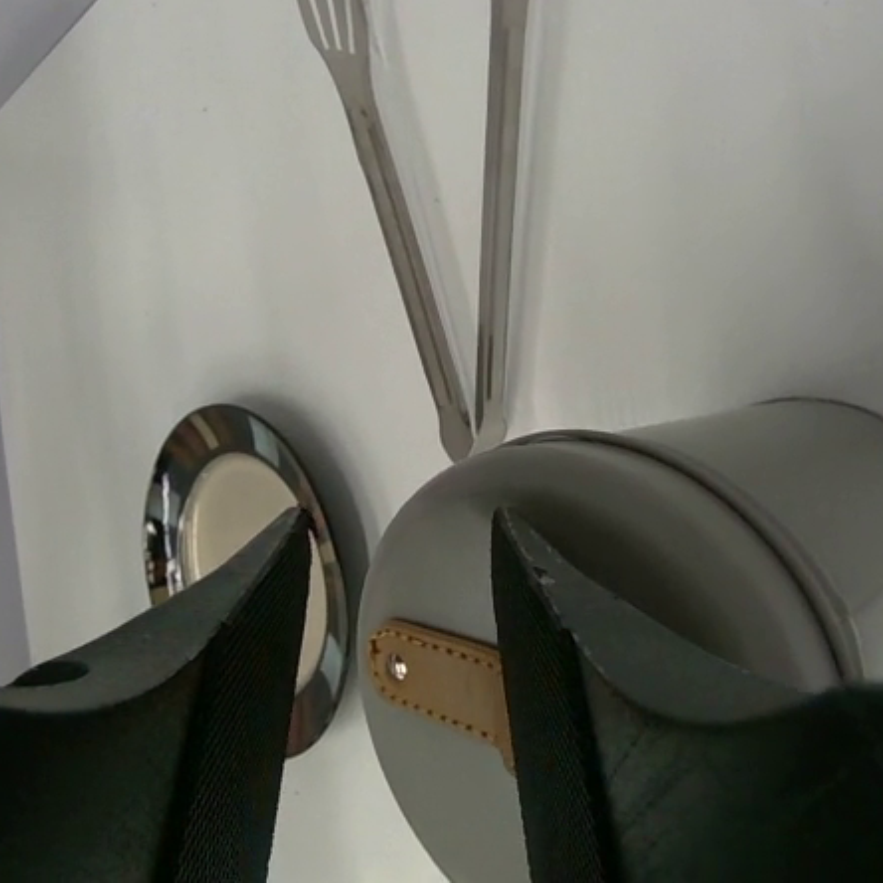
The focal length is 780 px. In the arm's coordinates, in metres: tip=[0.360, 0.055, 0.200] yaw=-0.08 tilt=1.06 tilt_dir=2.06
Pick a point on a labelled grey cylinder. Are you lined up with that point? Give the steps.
Labelled grey cylinder: pixel (798, 535)
Going straight down, the gripper lands at: (445, 509)
Error right in the image: about 0.054 m
Error up in the image: about -0.005 m
Image right, in the arm's axes = (cos(yaw), sin(yaw)) = (cos(-0.08), sin(-0.08)) = (0.997, -0.080)
Image up, in the arm's axes = (-sin(yaw), cos(yaw)) = (0.080, 0.997)
Move = error right * image right + error up * image up = 0.054 * (0.997, -0.080) + (-0.005) * (0.080, 0.997) = (0.053, -0.009) m
New position = tip + move = (0.360, 0.055) + (0.053, -0.009) = (0.413, 0.046) m
Distance to move = sqrt(0.053^2 + (-0.009)^2) = 0.054 m
Lined up (within 0.02 m)? 0.054 >= 0.02, so no
